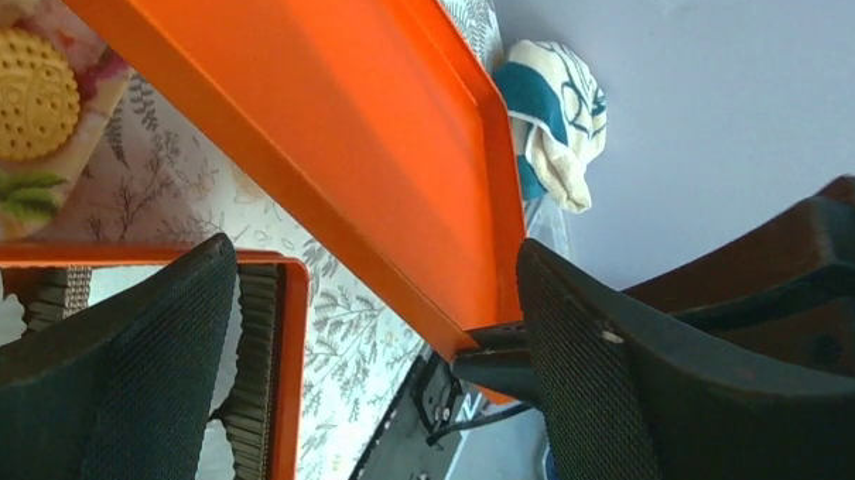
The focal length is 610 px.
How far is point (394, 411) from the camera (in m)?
0.471
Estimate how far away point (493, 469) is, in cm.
63.7
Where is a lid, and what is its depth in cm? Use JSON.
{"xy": [252, 7], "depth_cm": 20.2}
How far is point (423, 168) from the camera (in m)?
0.272
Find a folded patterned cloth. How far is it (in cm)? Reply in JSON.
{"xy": [554, 119], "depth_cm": 60.2}
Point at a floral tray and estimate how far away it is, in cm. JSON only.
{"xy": [52, 163], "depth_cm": 23.6}
